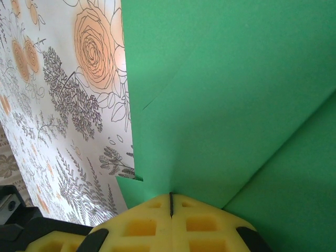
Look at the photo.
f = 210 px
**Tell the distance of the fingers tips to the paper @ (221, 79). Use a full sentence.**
From the end effector fingertips to the paper @ (221, 79) it is 0.062 m.

